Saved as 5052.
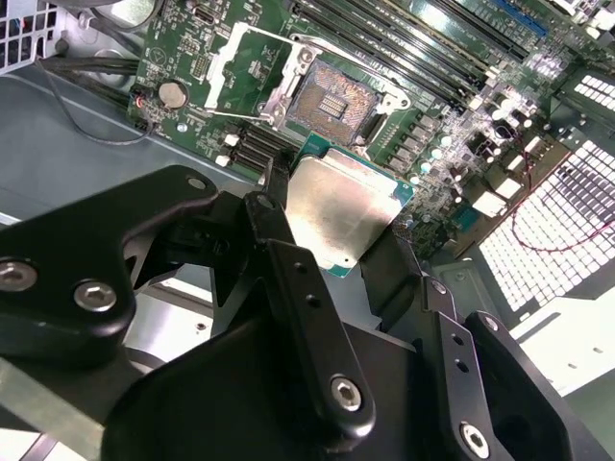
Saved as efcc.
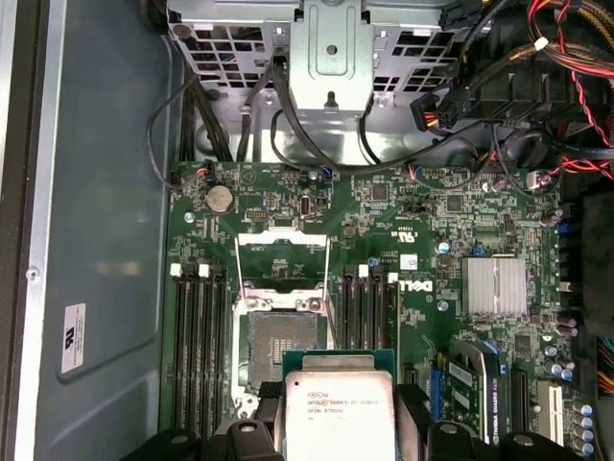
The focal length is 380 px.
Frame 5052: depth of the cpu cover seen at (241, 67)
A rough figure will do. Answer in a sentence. It's about 28cm away.
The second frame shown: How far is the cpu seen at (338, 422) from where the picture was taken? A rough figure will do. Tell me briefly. Around 14cm.
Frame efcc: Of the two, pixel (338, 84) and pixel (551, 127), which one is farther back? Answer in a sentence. That would be pixel (551, 127).
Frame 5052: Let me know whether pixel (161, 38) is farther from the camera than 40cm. no
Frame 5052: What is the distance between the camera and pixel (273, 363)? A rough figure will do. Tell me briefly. 7cm from the camera.
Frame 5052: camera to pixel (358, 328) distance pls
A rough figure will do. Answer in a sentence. Its depth is about 9cm.
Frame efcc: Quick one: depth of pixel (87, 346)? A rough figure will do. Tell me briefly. Around 19cm.
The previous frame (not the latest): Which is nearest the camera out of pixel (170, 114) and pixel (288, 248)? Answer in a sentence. It's pixel (288, 248).
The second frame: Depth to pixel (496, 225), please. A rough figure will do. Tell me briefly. 29cm from the camera.
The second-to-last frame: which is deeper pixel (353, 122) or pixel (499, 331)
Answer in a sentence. Pixel (353, 122) lies farther out.
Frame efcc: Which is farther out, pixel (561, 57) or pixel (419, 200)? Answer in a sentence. Pixel (419, 200) is farther.
